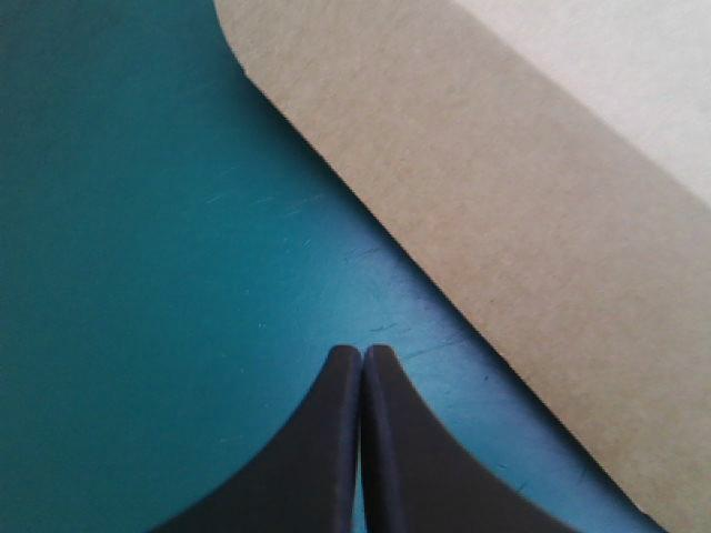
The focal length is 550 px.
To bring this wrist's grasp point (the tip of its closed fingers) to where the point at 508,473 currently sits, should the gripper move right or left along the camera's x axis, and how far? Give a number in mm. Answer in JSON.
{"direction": "right", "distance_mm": 68}

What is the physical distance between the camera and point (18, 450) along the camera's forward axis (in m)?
0.31

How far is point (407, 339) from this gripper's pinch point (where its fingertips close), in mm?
164

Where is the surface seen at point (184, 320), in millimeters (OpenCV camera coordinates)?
(-96, 45, 312)

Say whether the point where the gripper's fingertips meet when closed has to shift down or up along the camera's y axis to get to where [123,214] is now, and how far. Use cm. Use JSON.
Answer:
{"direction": "up", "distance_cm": 4.8}

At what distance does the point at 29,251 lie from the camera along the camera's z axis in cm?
34.7

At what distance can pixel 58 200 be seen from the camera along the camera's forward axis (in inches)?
14.00

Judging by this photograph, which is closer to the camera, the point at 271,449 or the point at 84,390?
the point at 271,449

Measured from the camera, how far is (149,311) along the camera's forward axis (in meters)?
0.32

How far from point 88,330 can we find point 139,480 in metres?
0.09

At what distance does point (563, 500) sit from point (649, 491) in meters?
0.03

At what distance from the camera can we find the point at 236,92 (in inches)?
14.08

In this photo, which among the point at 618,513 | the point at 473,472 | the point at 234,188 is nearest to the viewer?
the point at 473,472

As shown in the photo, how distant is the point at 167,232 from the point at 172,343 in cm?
6.8

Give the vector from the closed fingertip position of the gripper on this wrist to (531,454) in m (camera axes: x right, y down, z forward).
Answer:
(0.078, 0.064, 0.125)

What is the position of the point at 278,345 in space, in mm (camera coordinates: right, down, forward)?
(-41, 57, 295)

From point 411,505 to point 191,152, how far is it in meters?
0.32

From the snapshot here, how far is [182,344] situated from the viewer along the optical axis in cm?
30.7

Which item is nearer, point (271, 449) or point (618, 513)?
point (271, 449)

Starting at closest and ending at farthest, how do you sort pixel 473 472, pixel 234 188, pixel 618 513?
pixel 473 472 → pixel 618 513 → pixel 234 188

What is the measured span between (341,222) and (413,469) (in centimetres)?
24.4

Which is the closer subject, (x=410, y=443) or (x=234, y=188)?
(x=410, y=443)

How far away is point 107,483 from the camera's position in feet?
0.95

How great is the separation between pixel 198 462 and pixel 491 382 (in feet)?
0.50

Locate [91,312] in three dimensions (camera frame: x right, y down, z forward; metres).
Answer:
(-0.154, 0.042, 0.325)

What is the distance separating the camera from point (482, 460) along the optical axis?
0.26 metres

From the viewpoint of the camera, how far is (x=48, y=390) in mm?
314
